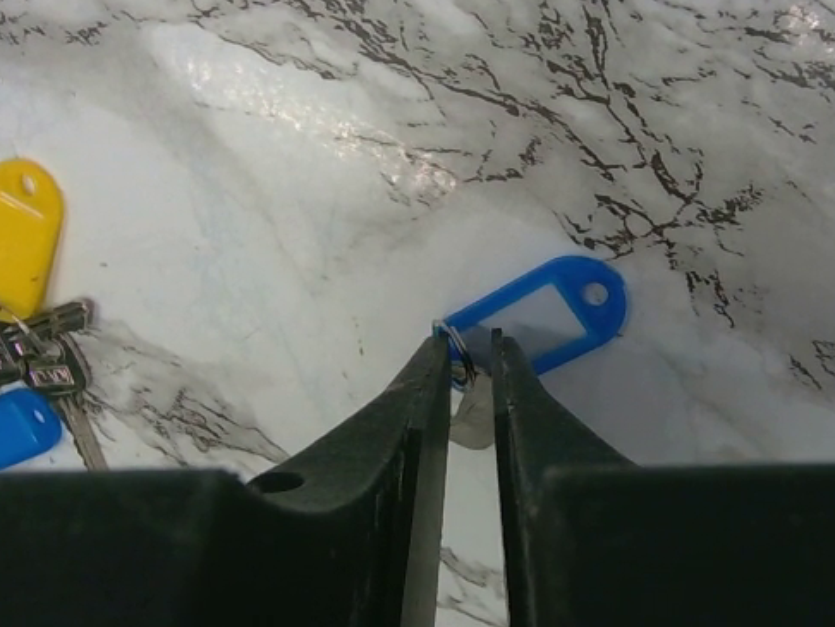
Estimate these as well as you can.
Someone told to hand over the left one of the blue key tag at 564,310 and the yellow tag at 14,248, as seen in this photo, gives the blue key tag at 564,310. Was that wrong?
yes
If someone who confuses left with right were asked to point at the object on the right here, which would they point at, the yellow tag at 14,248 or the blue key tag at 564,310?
the yellow tag
